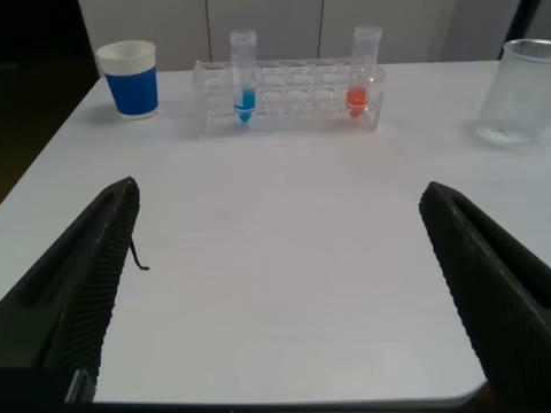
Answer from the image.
- From the camera, how far is pixel (83, 94) in millimeters?
- 2322 mm
- Give me the range from the camera to pixel (414, 100). In millimeters, please.
- 571 mm
- am i right that pixel (514, 262) is further from camera than pixel (255, 193)
- no
- Straight-line distance, pixel (127, 200) to pixel (83, 94) in millimeters?
- 2634 mm
